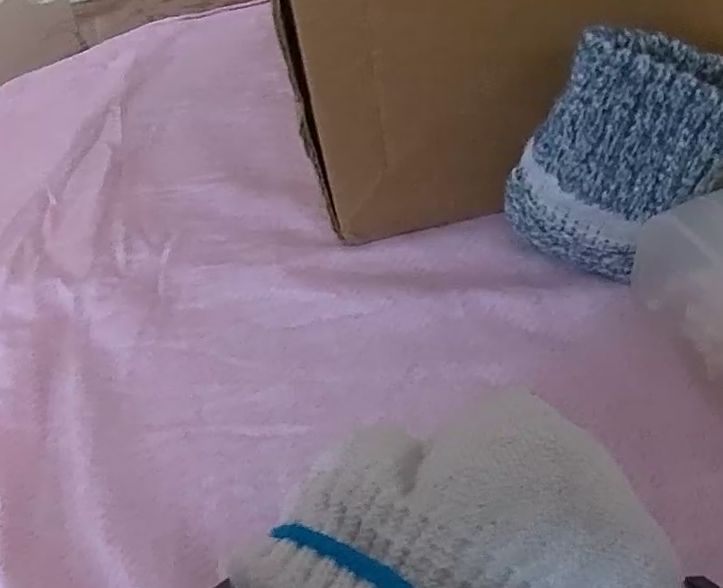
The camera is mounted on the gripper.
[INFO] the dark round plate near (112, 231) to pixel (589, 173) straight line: no dark round plate in view
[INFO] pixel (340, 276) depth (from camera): 0.22 meters
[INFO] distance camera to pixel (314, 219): 0.24 meters
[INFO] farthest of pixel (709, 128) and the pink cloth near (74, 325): the pink cloth near (74, 325)
